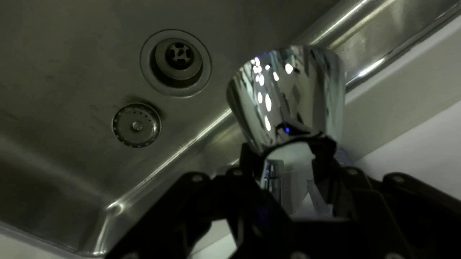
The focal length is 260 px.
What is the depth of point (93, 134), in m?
0.496
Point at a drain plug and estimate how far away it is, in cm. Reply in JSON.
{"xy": [137, 125], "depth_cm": 46.2}
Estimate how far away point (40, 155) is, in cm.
51.1
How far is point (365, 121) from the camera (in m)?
0.370
